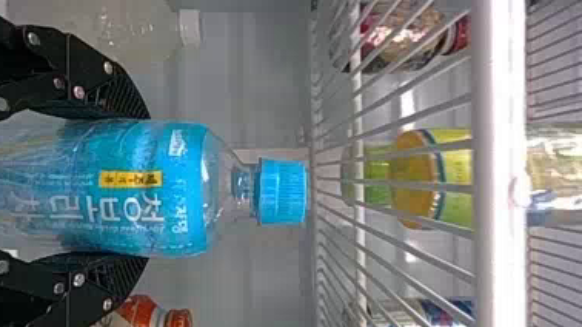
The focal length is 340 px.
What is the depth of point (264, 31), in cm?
44.5
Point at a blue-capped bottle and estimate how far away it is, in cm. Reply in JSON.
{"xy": [131, 187], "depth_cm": 13.6}
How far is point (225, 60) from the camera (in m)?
0.45
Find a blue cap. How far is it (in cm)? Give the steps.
Position in the image: (280, 181)
Edges: (281, 161), (281, 222)
Apparent span = 222 - 161 = 61 px
Real span ≈ 3.0 cm
Distance = focal length × real span / apparent span = 340 × 3.0 / 61 = 16.7 cm
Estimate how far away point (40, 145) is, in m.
0.14
